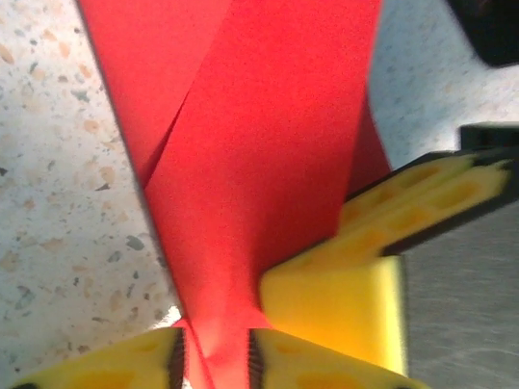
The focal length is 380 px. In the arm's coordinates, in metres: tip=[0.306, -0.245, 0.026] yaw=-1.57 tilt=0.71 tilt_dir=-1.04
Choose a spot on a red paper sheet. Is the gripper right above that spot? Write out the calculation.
Red paper sheet: pixel (247, 184)
Spot straight below the gripper: (186, 326)
Error right in the picture ≈ 0.018 m
Error up in the picture ≈ 0.039 m
Picture right, in the arm's axes = (cos(yaw), sin(yaw)) = (cos(-1.57), sin(-1.57)) = (0.001, -1.000)
Picture up, in the arm's axes = (-sin(yaw), cos(yaw)) = (1.000, 0.001)
Move = error right · picture right + error up · picture up = 0.018 · (0.001, -1.000) + 0.039 · (1.000, 0.001) = (0.039, -0.018) m
Target = tip + move = (0.306, -0.245) + (0.039, -0.018) = (0.345, -0.263) m
Distance to move = √(0.039² + (-0.018)²) = 0.043 m
Lined up (within 0.02 m)? 0.043 ≥ 0.02, so no
